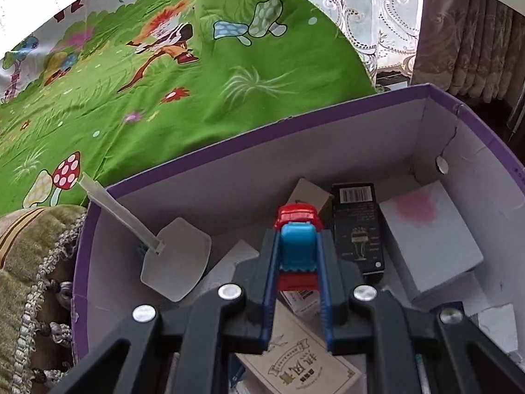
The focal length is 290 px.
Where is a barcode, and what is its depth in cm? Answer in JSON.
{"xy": [358, 193], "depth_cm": 24.4}
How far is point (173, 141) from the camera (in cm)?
21.4
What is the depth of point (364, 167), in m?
0.264
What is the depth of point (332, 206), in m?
0.242
